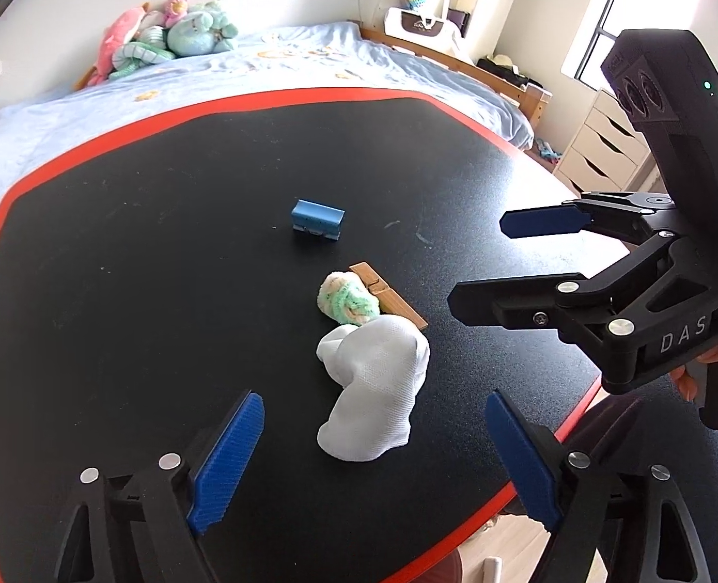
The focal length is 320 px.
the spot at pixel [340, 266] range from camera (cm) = 20
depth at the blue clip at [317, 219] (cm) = 19
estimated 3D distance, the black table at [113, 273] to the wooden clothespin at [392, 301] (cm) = 18
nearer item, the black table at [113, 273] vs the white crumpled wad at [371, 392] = white crumpled wad
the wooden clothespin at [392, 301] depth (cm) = 17
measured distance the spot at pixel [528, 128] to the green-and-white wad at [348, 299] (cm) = 89
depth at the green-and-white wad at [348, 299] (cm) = 16
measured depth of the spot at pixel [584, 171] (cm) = 113
